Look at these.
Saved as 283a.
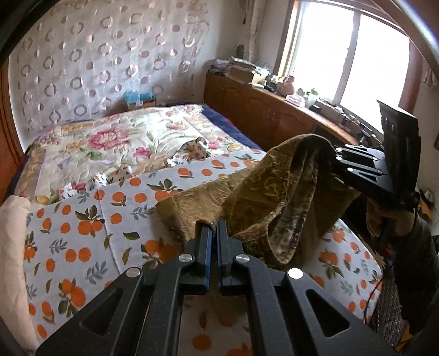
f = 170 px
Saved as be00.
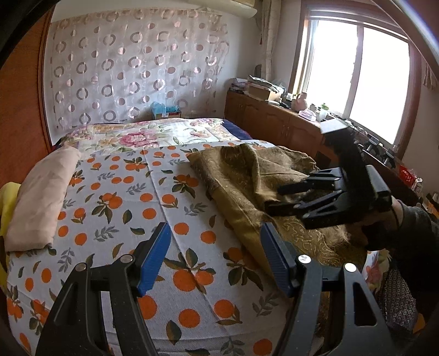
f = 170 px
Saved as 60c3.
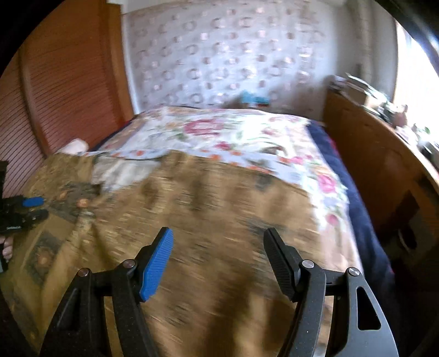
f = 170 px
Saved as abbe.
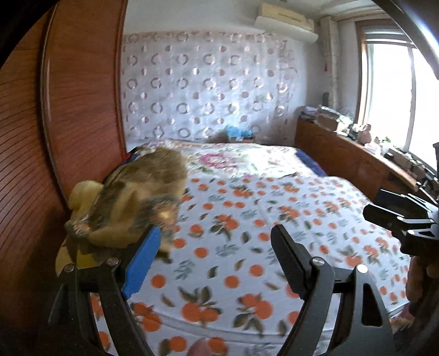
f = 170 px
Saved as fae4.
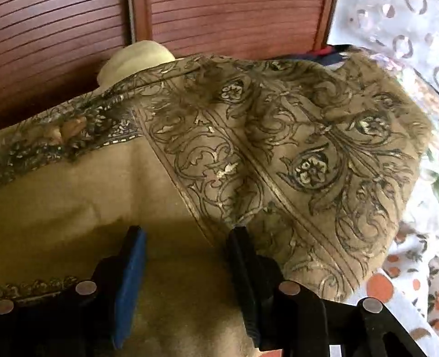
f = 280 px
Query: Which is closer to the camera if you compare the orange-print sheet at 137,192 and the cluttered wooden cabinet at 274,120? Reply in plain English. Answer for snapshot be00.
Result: The orange-print sheet is the nearer one.
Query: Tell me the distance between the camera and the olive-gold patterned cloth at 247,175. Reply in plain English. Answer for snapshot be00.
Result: About 315 mm.
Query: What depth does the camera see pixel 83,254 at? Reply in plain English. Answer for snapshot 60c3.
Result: It's roughly 174 mm from the lens.
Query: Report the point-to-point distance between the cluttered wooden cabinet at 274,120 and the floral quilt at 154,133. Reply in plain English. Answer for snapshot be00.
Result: roughly 1156 mm
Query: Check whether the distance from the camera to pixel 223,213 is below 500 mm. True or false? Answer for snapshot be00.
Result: true
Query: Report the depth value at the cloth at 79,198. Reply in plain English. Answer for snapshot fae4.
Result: It's roughly 145 mm from the lens.
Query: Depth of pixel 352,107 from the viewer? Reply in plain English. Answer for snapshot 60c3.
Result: 1026 mm, roughly.
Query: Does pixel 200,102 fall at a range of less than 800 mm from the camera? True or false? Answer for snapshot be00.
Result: false
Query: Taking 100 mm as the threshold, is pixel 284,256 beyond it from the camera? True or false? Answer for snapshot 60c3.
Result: false
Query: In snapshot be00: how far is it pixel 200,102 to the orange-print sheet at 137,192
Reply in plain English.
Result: Roughly 1993 mm in a straight line.
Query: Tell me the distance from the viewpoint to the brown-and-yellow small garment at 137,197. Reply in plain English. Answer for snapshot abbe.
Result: The brown-and-yellow small garment at 137,197 sits about 274 mm away.
